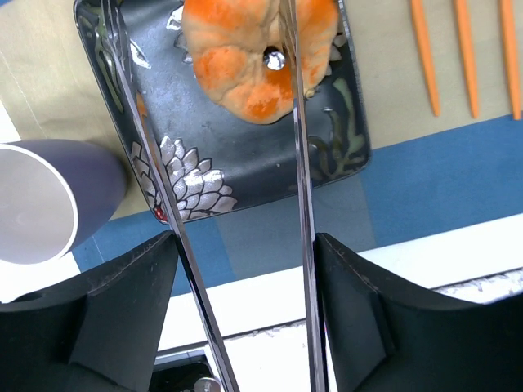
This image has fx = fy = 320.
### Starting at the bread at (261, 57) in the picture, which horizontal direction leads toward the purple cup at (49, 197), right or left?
Left

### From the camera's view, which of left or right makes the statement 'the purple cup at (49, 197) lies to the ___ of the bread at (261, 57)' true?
Left

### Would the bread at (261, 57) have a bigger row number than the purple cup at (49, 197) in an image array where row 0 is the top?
No

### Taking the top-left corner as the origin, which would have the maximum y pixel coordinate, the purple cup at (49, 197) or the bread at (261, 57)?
The purple cup

